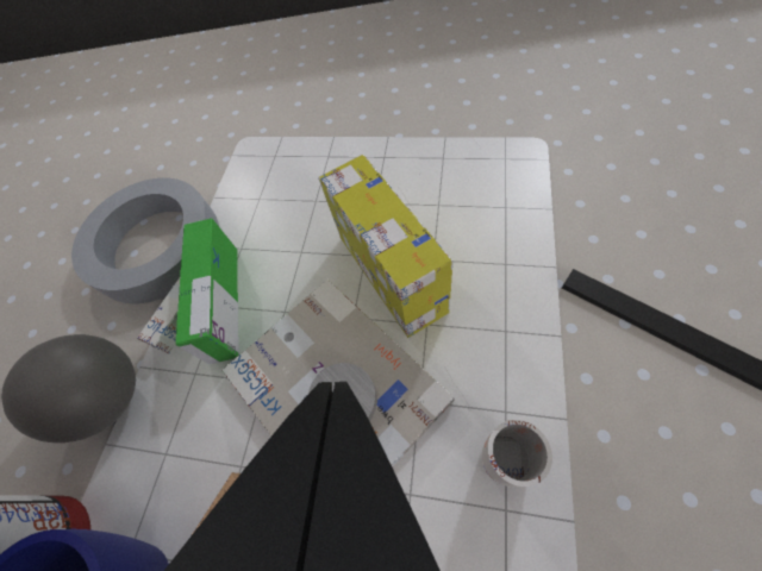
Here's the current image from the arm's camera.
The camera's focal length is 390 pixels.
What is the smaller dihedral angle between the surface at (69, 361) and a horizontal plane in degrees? 36 degrees
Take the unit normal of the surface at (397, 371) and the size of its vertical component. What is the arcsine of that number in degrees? 90 degrees
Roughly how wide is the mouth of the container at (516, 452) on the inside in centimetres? 2.6 centimeters
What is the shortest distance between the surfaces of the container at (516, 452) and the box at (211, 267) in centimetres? 17.5 centimeters
